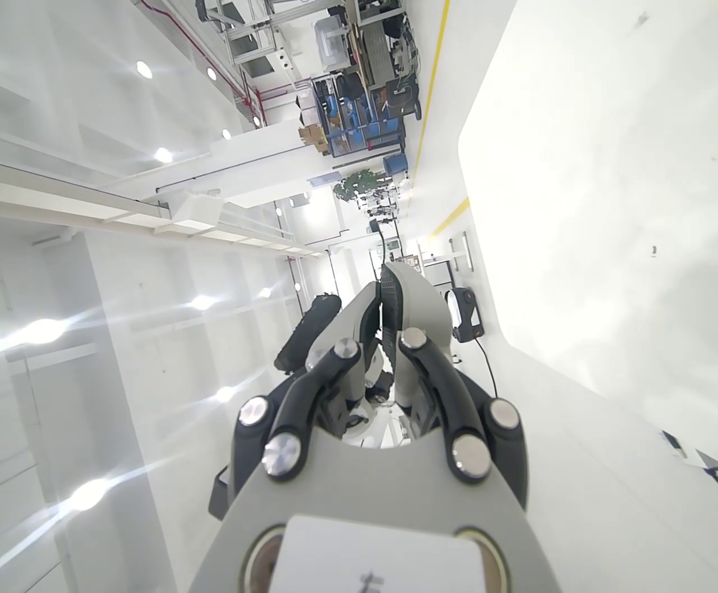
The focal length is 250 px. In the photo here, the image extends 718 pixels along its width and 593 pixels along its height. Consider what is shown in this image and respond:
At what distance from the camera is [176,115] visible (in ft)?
16.103

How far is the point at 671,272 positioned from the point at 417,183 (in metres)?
5.042

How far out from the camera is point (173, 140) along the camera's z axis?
4.863 meters

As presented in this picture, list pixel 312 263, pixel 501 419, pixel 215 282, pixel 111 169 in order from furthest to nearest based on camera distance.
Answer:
1. pixel 312 263
2. pixel 215 282
3. pixel 111 169
4. pixel 501 419

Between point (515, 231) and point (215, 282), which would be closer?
point (515, 231)

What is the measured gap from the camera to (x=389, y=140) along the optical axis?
485.2 cm

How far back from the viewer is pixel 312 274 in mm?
8315

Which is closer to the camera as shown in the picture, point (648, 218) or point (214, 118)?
point (648, 218)

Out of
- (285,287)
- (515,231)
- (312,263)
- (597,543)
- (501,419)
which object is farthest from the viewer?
(312,263)

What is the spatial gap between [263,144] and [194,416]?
16.882 feet

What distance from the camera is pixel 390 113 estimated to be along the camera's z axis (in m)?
3.888

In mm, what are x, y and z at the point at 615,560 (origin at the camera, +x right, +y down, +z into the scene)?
(1441, 1740, 1509)

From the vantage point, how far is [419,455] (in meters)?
0.060

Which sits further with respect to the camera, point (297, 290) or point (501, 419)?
point (297, 290)

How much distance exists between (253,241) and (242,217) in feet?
2.131

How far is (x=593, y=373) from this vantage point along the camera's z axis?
38.2cm

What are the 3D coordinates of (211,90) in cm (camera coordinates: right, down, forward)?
(-379.0, -418.3, 560.6)

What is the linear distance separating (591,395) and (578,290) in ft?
5.024

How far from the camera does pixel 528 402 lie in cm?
229.8

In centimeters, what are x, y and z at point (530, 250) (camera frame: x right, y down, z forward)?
(28.2, -5.1, 46.9)

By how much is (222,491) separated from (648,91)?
47.1cm

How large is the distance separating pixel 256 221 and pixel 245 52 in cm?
345.5

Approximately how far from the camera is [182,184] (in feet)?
16.137
